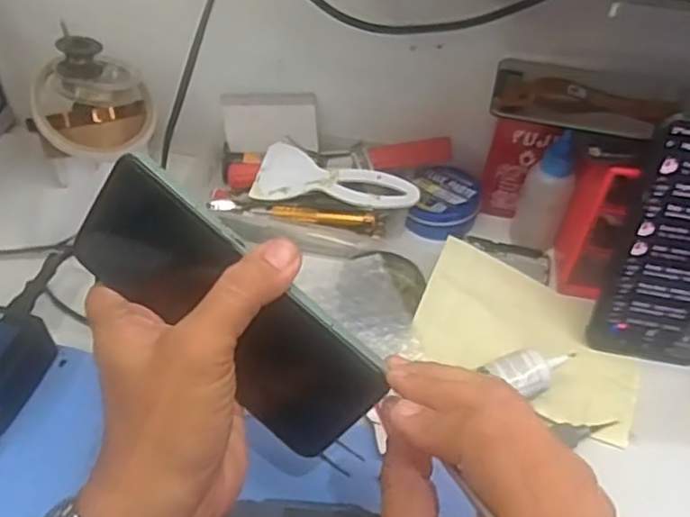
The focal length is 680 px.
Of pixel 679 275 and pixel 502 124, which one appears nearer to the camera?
pixel 679 275

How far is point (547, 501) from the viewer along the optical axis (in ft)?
0.78

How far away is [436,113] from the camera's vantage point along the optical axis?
1.759ft

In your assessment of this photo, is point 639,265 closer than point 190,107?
Yes

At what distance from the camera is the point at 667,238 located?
1.390ft

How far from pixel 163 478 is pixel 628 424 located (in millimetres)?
294

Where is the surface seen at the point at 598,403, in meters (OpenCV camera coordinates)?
(0.162, 0.092, 0.436)

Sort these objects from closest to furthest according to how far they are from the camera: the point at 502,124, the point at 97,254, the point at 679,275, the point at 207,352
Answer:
the point at 207,352
the point at 97,254
the point at 679,275
the point at 502,124

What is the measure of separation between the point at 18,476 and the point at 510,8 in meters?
0.42

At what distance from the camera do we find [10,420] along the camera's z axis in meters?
0.40

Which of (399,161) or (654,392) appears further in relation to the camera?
(399,161)

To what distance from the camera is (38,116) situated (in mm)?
485

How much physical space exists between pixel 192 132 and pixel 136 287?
0.24m

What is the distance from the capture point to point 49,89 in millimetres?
491

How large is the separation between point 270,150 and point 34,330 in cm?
22.3

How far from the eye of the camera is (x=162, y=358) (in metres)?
0.29

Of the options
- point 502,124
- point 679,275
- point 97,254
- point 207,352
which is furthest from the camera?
point 502,124

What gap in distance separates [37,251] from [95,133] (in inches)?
3.79

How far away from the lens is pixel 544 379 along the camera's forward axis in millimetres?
411

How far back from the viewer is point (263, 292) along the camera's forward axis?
0.29m

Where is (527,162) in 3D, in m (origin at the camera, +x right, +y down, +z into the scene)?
(0.136, -0.071, 0.508)

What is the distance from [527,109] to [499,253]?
12.2cm

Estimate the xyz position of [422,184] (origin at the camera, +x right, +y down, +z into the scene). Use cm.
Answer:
(6.1, -5.9, 54.2)
